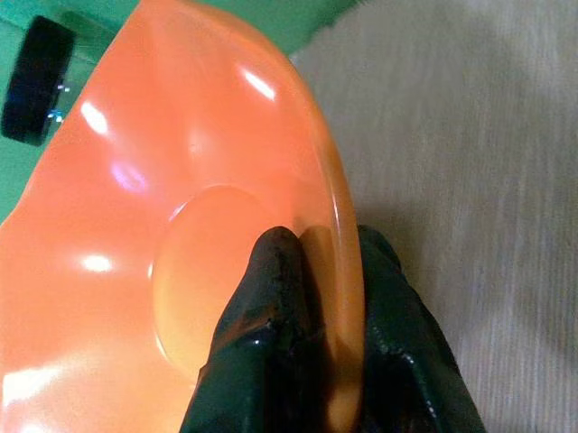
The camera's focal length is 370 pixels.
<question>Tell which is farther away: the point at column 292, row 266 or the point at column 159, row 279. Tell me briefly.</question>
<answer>The farther one is the point at column 159, row 279.</answer>
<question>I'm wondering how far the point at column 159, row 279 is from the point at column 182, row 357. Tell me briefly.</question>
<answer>It's about 3.8cm.</answer>
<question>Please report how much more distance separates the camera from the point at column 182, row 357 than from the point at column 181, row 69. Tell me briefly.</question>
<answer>Estimated 3.8cm.</answer>
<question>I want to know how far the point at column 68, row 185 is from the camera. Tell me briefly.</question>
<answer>That's 17.7cm.</answer>
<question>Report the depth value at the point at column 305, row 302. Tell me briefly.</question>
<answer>Roughly 7.0cm from the viewpoint.</answer>
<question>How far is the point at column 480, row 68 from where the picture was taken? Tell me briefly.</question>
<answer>Looks like 14.5cm.</answer>
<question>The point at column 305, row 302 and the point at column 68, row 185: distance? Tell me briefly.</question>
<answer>Estimated: 15.7cm.</answer>
